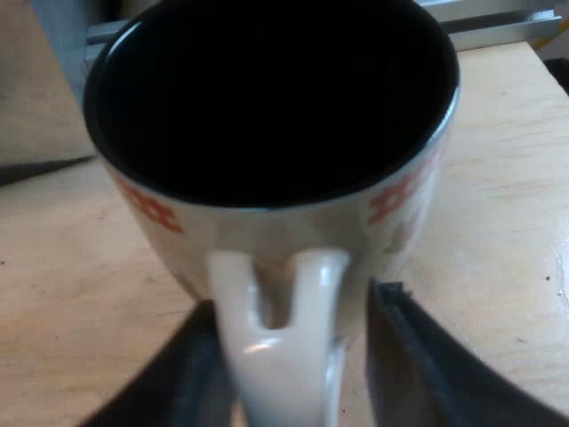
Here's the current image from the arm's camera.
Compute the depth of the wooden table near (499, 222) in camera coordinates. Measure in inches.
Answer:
8.5
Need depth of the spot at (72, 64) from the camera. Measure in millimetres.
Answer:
237
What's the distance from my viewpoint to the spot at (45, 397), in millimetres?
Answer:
183
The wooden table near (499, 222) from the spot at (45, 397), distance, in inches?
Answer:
7.0
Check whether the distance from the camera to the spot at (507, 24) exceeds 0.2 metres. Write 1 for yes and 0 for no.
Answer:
1
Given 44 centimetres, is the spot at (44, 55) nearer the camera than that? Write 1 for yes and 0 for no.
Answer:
1
